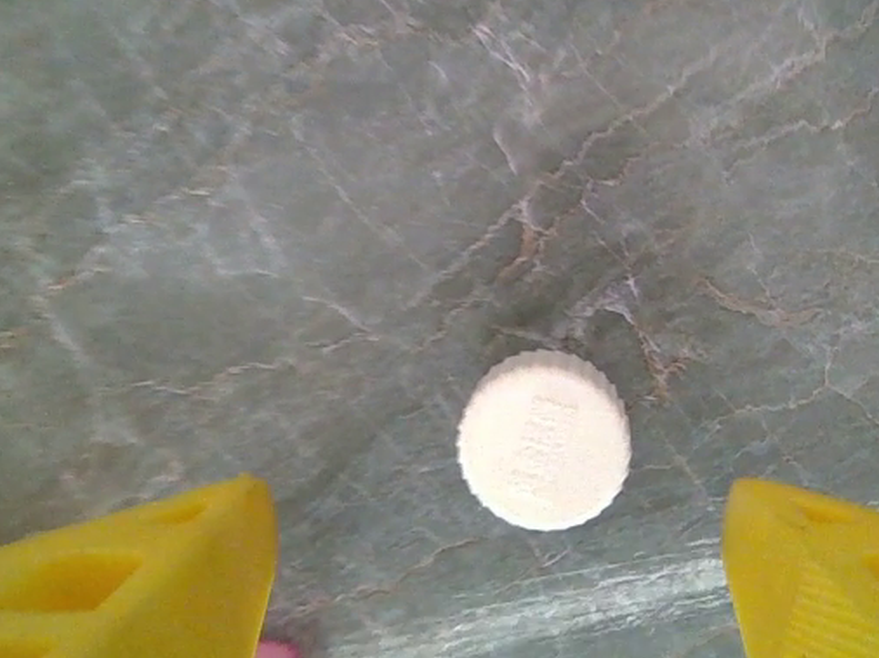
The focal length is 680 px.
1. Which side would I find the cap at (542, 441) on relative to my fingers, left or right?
right
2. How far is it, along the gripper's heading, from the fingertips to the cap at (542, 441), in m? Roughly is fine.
0.06
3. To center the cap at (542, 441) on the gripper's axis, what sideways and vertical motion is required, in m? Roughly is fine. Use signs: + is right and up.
0.01, -0.04
